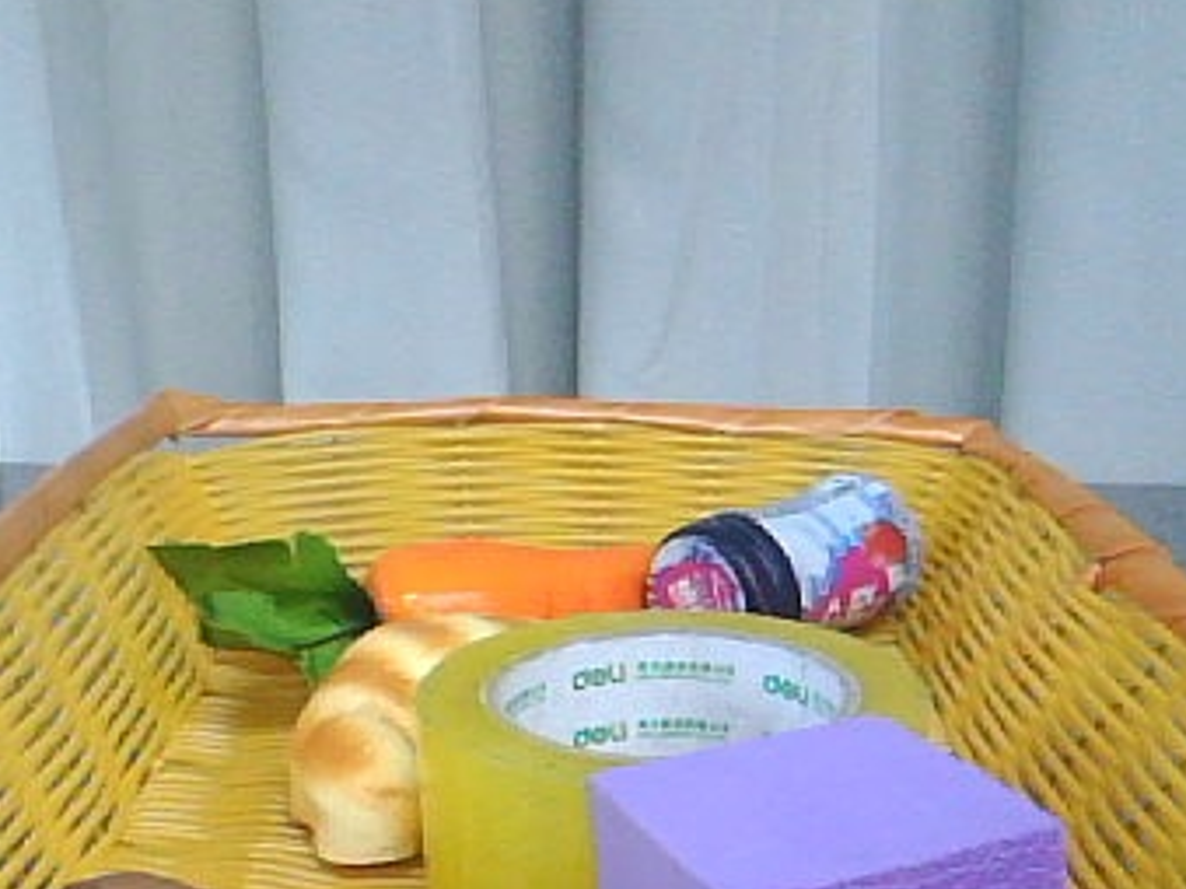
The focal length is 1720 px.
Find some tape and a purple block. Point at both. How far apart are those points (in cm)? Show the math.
Tape: at (491, 845), depth ≈ 34.2 cm
Purple block: at (816, 852), depth ≈ 26.7 cm
Gap across the image ≈ 5.3 cm
Depth gap = 34.2 − 26.7 = 7.5 cm
Straight-line distance = √(gap across the image² + depth gap²) = √(5.3² + 7.5²) = 9.2 cm
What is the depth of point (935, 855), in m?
0.263
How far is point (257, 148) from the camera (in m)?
0.714
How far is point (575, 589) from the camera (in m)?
0.508
